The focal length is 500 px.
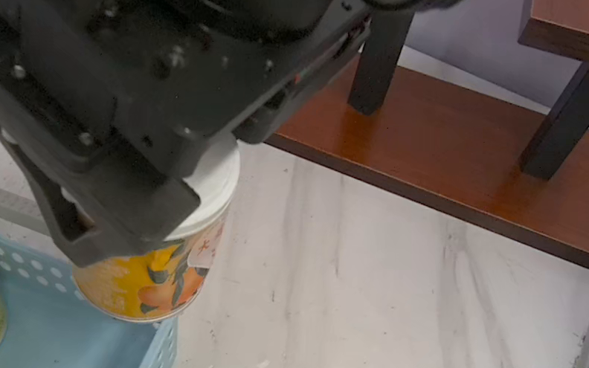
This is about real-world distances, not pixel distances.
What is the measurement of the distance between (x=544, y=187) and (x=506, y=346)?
154 mm

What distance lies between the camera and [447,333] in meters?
0.374

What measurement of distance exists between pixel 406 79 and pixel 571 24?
8.46 inches

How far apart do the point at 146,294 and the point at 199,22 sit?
0.121 m

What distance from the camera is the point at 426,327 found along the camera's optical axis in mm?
375

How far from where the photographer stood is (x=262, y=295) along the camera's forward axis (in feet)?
1.214

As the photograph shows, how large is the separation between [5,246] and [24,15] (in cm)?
25.4

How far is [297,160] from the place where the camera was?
1.544 ft

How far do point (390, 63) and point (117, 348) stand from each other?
0.322m

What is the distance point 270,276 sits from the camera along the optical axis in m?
0.382

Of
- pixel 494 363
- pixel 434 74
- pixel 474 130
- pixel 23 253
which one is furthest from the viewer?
pixel 434 74

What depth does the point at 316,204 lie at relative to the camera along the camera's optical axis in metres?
0.439

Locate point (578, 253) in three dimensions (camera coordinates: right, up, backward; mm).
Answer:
(226, -56, -432)

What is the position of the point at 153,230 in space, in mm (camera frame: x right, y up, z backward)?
(-34, -11, -117)

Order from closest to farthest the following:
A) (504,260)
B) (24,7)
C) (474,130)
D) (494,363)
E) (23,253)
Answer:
(24,7) → (23,253) → (494,363) → (504,260) → (474,130)

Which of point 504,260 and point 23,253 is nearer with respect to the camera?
point 23,253

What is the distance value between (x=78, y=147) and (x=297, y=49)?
55 mm

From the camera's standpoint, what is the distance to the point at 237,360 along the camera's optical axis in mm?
332

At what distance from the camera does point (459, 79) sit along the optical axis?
0.584 meters

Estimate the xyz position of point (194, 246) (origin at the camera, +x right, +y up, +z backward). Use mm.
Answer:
(-41, -24, -198)

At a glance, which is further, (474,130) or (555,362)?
(474,130)

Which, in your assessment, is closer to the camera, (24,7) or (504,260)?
(24,7)

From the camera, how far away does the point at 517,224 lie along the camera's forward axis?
438mm
